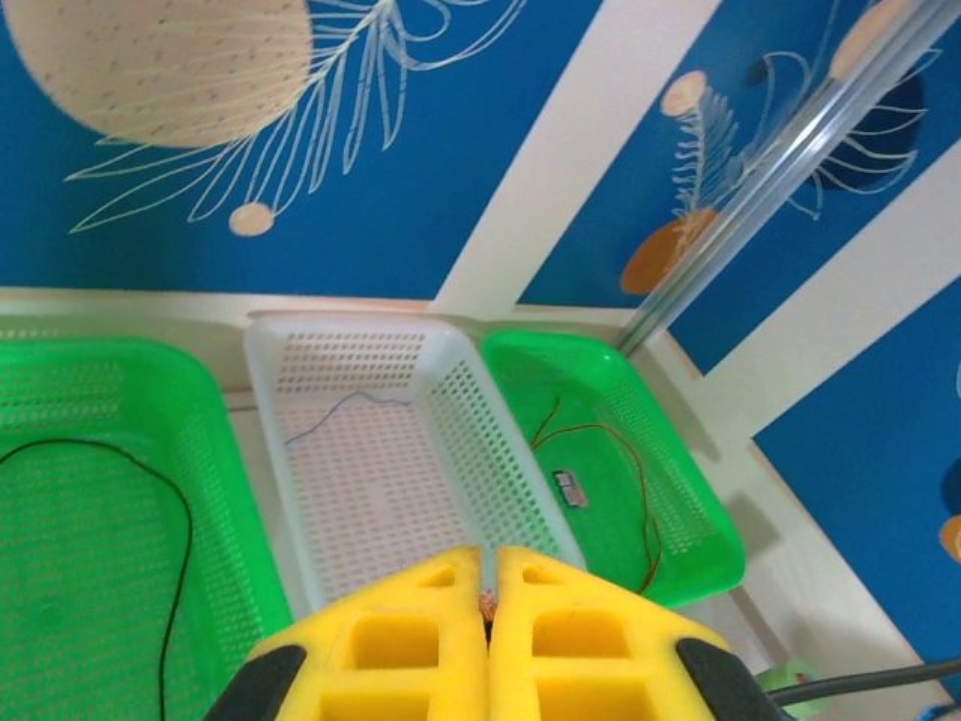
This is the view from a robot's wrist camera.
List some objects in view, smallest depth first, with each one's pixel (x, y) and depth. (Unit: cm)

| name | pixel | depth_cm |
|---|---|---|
| green plastic basket | [92, 544] | 47.3 |
| white plastic basket | [392, 443] | 67.9 |
| green plastic basket | [587, 380] | 87.7 |

